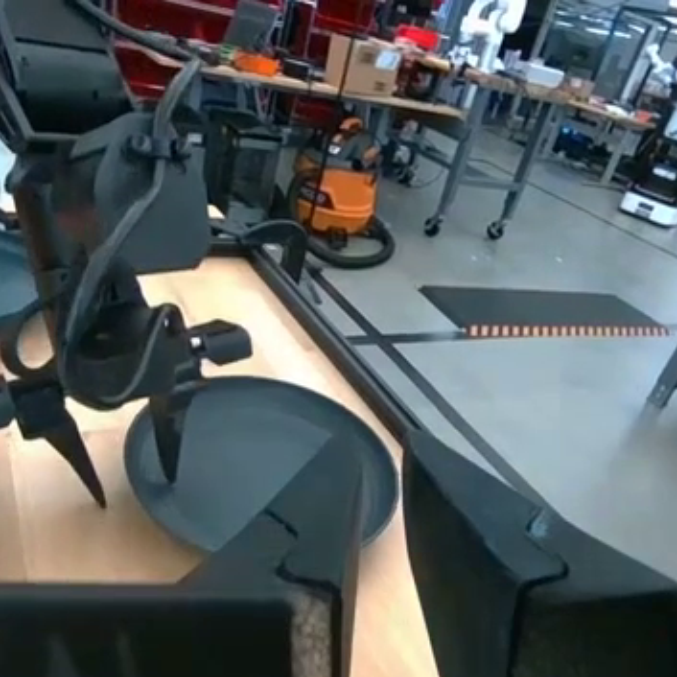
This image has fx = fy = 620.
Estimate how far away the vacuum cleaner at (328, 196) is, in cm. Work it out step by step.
Physical size ~ 46.5 cm
Opposite edges: (288, 203), (376, 190)
Apparent size = sqrt((376 - 288)**2 + (203 - 190)**2) = 89 px
Depth = focal length * physical size / apparent size = 620 * 46.5 / 89 = 323.9 cm
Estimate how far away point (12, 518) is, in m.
0.368
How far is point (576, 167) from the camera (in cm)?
622.8
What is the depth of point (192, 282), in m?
0.686
